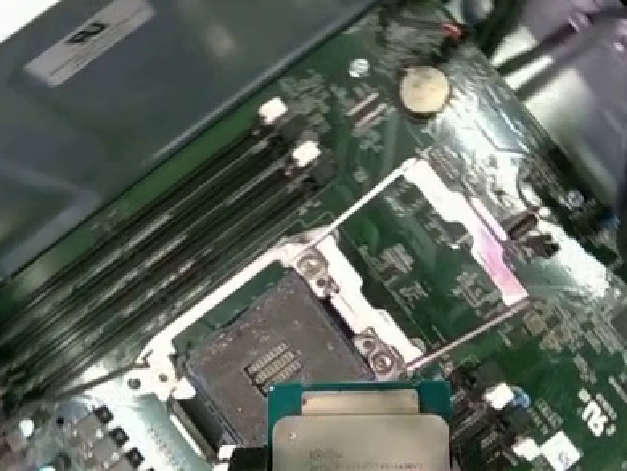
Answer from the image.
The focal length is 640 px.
Operator: The cpu cover seen at (x=481, y=249) is further than the white sticker seen at (x=87, y=36) by how much in mm?
Robot: How much farther the cpu cover seen at (x=481, y=249) is than the white sticker seen at (x=87, y=36) from the camera: 109 mm.
Operator: I need to know: is the spot at pixel (x=161, y=253) over 590 mm from the camera? Write 1 for yes and 0 for no.
Robot: 0
Operator: the depth at the spot at pixel (x=450, y=232) in mm?
Robot: In this image, the depth of the spot at pixel (x=450, y=232) is roughly 253 mm.
Operator: I'd like to know the distance between the white sticker seen at (x=87, y=36) and the spot at pixel (x=483, y=50). [mm]
Robot: Measured in 3D, the distance from the white sticker seen at (x=87, y=36) to the spot at pixel (x=483, y=50) is 177 mm.
Operator: Can you tell me which is farther away, the spot at pixel (x=105, y=196) or the spot at pixel (x=367, y=455)?
Robot: When the spot at pixel (x=105, y=196) and the spot at pixel (x=367, y=455) are compared by camera distance, the farther is the spot at pixel (x=105, y=196).
Operator: Estimate how far from the lens the spot at pixel (x=351, y=274) is. [mm]
Robot: The z-distance from the camera to the spot at pixel (x=351, y=274) is 249 mm.
Operator: Please verify whether the lens is less than 180 mm from the spot at pixel (x=483, y=50). Write 1 for yes and 0 for no.
Robot: 0
